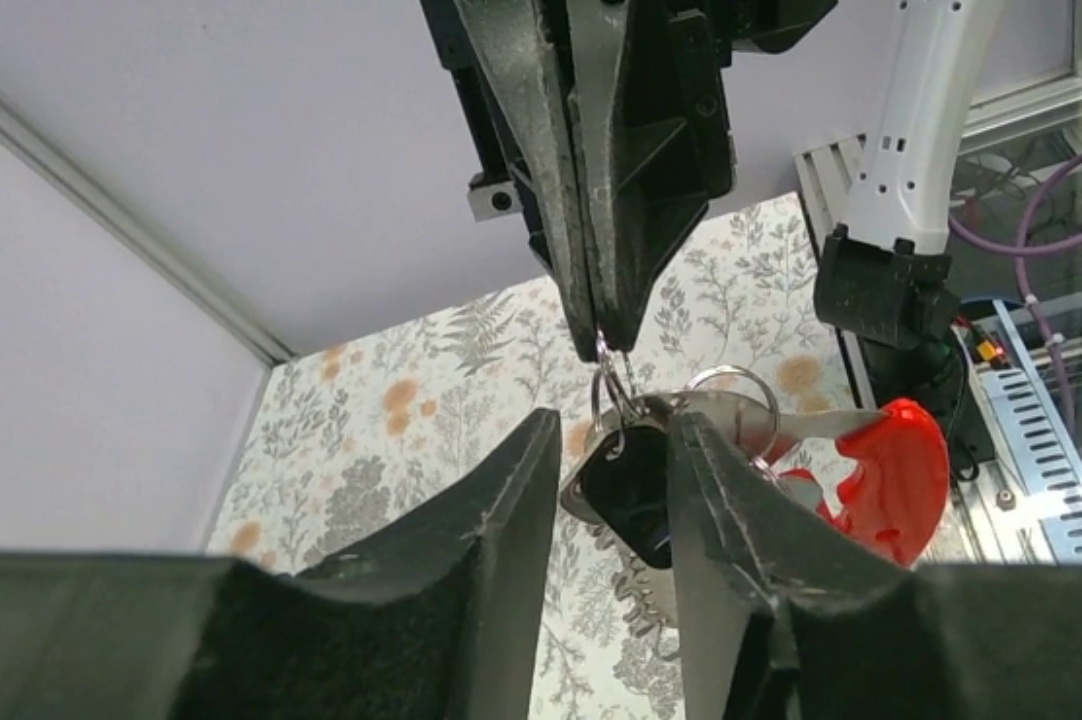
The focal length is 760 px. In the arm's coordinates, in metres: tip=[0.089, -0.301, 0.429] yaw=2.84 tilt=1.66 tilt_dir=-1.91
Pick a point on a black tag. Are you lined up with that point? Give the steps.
Black tag: at (625, 487)
Going straight down, the gripper lands at: (622, 447)
Gap right in the picture ≈ -0.002 m
Gap up in the picture ≈ -0.005 m
Picture right, in the arm's axes = (cos(yaw), sin(yaw)) = (cos(2.84), sin(2.84)) = (-0.955, 0.297)
Picture up, in the arm's axes = (-sin(yaw), cos(yaw)) = (-0.297, -0.955)
Move = gap right × picture right + gap up × picture up = -0.002 × (-0.955, 0.297) + (-0.005) × (-0.297, -0.955) = (0.003, 0.004) m
Goal = tip + move = (0.089, -0.301) + (0.003, 0.004) = (0.092, -0.297) m
Length of the move = √(0.003² + 0.004²) = 0.005 m
Lined up (within 0.02 m)? 0.005 < 0.02, so yes
